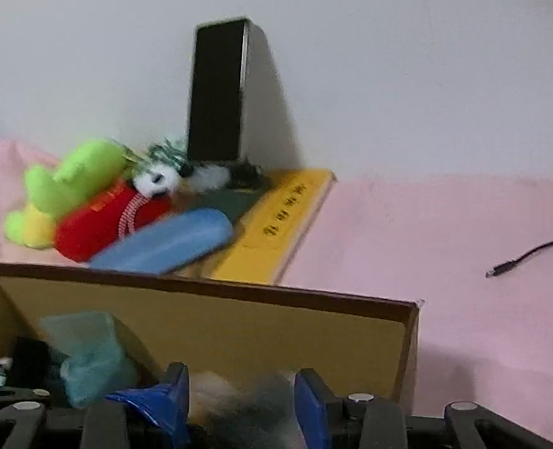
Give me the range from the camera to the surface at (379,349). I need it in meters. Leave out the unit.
0.220
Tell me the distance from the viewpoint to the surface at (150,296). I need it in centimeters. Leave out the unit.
26.9
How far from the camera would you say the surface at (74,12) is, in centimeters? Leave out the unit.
55.4
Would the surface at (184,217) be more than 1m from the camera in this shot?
no
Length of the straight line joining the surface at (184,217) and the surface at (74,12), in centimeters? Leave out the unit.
34.7
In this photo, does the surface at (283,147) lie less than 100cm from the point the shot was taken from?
yes
